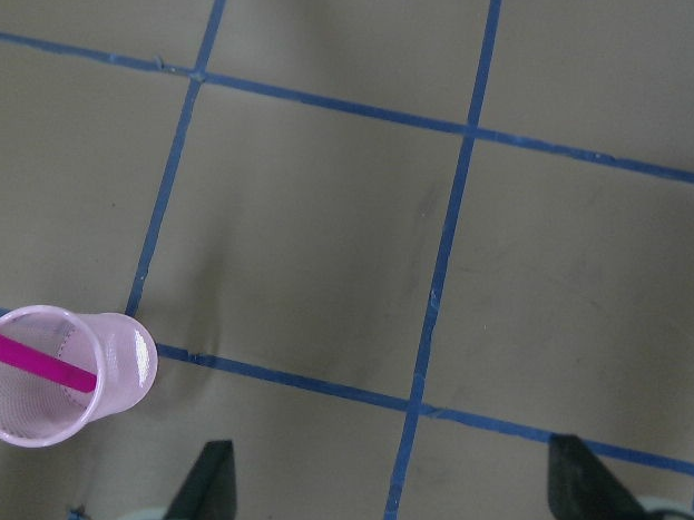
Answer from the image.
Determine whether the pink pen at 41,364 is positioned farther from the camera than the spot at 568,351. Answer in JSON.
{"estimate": false}

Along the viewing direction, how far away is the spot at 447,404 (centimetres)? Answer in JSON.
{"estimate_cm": 41.9}

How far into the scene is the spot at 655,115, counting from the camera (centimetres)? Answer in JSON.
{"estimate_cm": 44.5}

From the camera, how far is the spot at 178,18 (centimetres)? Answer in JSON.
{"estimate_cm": 46.3}

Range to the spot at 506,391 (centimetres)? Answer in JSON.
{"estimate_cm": 42.0}

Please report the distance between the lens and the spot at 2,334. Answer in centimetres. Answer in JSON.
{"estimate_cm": 34.0}

